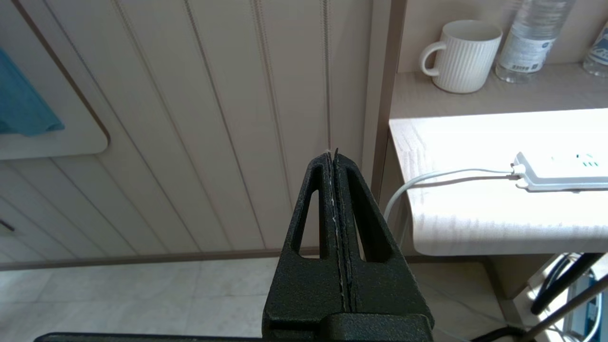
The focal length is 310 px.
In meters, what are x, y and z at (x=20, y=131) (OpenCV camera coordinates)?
(-0.701, -0.108, 0.761)

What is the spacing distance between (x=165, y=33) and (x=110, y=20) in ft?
0.337

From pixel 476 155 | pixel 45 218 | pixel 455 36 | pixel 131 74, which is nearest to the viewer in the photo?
pixel 476 155

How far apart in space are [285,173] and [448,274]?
2.435 feet

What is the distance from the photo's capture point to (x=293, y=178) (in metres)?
0.965

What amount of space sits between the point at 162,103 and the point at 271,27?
33.3 centimetres

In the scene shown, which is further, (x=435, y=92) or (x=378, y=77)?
(x=435, y=92)

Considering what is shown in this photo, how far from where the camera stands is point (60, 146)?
840 millimetres

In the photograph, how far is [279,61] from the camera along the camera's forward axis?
68.7 cm

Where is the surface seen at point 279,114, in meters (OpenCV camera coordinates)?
(-0.073, -0.154, 0.788)

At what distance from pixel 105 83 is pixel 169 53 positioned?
0.604 ft

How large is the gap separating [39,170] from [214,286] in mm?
681

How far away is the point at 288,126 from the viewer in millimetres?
820

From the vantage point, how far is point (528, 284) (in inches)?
41.54

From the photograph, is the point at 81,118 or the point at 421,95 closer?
the point at 421,95

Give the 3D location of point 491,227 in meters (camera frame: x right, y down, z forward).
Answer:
(0.236, 0.066, 0.410)

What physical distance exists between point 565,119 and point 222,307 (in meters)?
1.129

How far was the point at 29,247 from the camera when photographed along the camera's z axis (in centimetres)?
124.7

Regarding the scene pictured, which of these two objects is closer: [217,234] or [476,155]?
[476,155]

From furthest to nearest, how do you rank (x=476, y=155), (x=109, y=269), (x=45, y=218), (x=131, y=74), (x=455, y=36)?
(x=109, y=269)
(x=45, y=218)
(x=131, y=74)
(x=455, y=36)
(x=476, y=155)

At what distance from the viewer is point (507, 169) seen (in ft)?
1.457

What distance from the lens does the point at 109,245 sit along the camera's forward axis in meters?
1.235

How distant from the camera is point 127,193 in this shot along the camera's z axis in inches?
39.52
